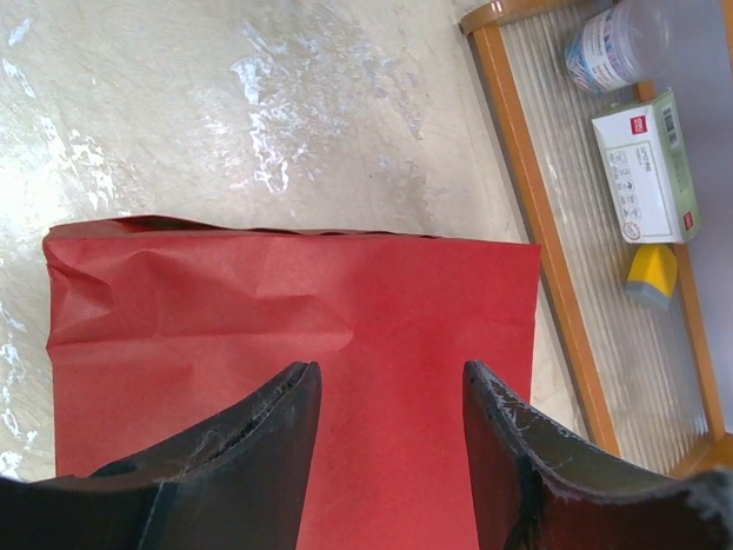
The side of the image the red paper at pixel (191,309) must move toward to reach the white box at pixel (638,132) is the right.
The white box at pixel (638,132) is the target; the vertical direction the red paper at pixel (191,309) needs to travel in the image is up.
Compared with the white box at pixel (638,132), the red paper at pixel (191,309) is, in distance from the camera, closer.
